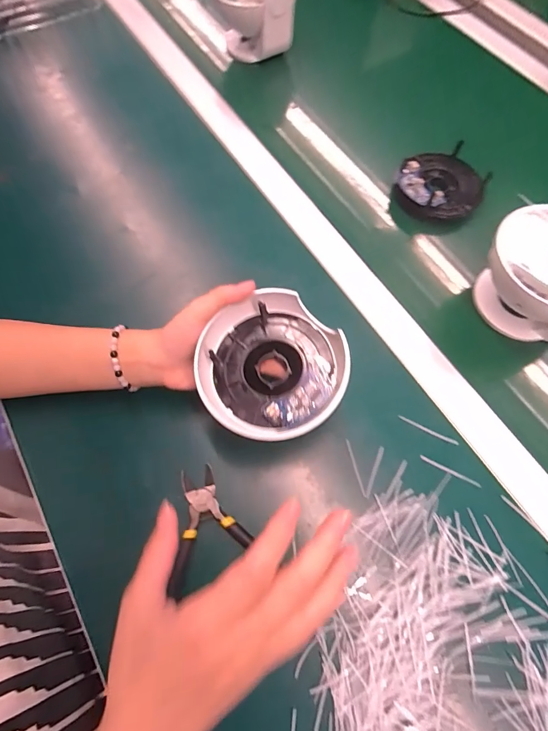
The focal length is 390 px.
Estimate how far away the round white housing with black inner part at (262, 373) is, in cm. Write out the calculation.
Endpoints: (194, 364), (351, 364)
Real size ≈ 12.4 cm
Apparent size = 351 − 194 = 157 px
Distance from the camera = focal length × real size / apparent size = 390 × 12.4 / 157 = 30.8 cm
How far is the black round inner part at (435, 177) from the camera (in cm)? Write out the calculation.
Endpoints: (394, 181), (489, 181)
Real size ≈ 11.0 cm
Apparent size = 489 − 394 = 95 px
Distance from the camera = focal length × real size / apparent size = 390 × 11.0 / 95 = 45.2 cm
